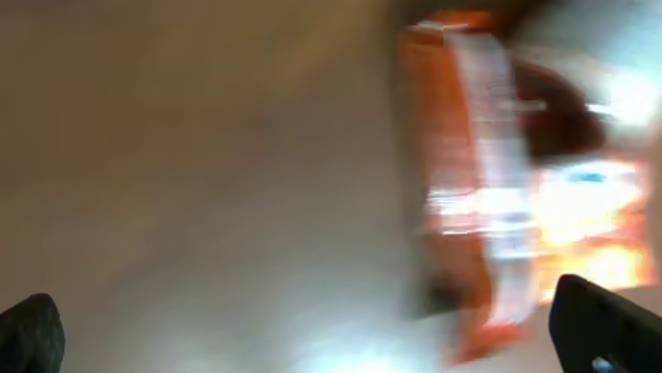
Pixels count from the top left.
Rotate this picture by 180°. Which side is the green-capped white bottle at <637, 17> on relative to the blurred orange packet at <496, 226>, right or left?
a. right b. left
b. left
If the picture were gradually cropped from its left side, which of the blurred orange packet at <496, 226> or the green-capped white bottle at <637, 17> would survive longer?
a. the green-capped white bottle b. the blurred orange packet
a. the green-capped white bottle
